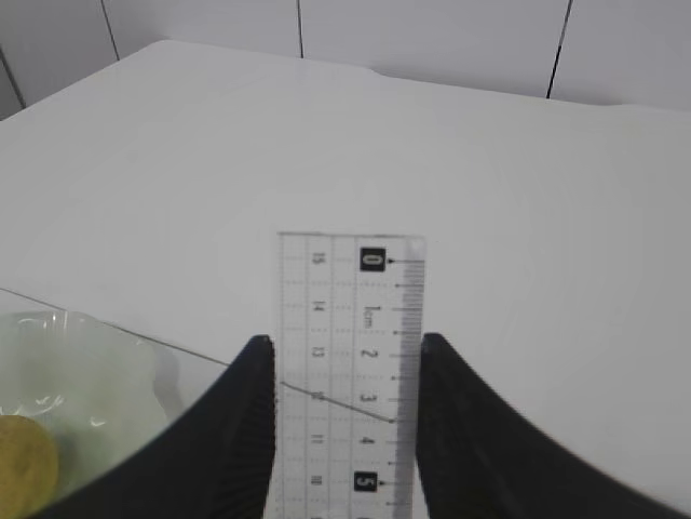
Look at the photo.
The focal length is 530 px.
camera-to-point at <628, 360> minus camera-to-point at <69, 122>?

-0.351 metres

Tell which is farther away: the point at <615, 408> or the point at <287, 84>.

The point at <287, 84>

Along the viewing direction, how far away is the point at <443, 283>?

0.473 metres

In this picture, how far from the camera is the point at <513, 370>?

0.398 metres

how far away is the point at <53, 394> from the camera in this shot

0.386 metres

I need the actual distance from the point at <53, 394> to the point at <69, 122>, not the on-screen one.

0.491 metres

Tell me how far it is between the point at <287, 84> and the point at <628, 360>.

0.617 metres

